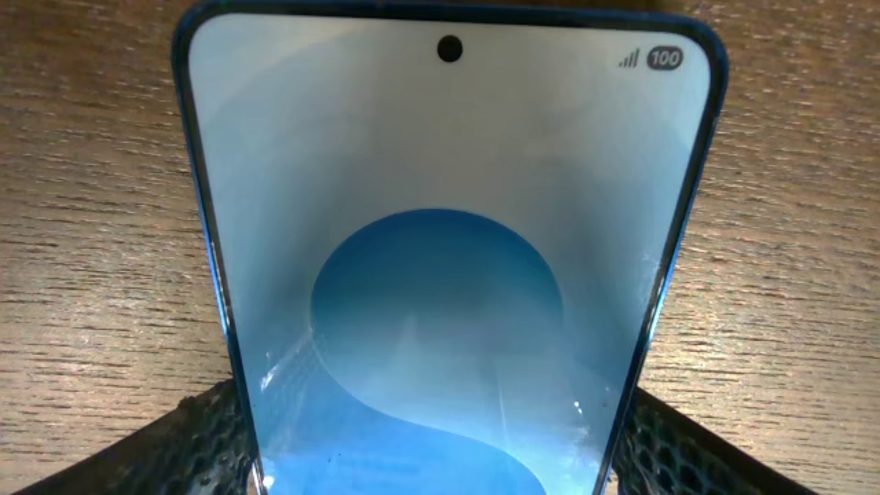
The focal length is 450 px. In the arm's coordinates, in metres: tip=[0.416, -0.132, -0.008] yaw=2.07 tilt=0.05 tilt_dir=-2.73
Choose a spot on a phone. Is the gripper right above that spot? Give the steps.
Phone: at (447, 151)
Spot straight below the gripper: (436, 406)
Offset right in the image ≈ 0.001 m
Offset up in the image ≈ 0.056 m
Image right, in the arm's axes = (cos(yaw), sin(yaw)) = (cos(2.07), sin(2.07)) = (-0.479, 0.878)
Image up, in the arm's axes = (-sin(yaw), cos(yaw)) = (-0.878, -0.479)
Move = offset right × image right + offset up × image up = 0.001 × (-0.479, 0.878) + 0.056 × (-0.878, -0.479) = (-0.050, -0.026) m
Target = tip + move = (0.416, -0.132) + (-0.050, -0.026) = (0.366, -0.158) m
Distance to move = √((-0.050)² + (-0.026)²) = 0.056 m
Lined up (within 0.02 m)? 0.056 ≥ 0.02, so no
